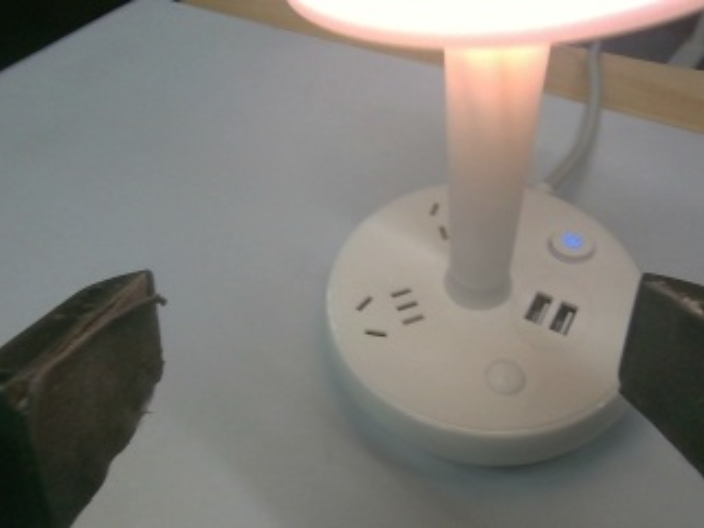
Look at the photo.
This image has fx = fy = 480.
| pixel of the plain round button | x=507, y=375 |
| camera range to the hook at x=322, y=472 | hook not visible |
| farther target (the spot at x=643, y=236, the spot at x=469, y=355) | the spot at x=643, y=236 |
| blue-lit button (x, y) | x=570, y=240 |
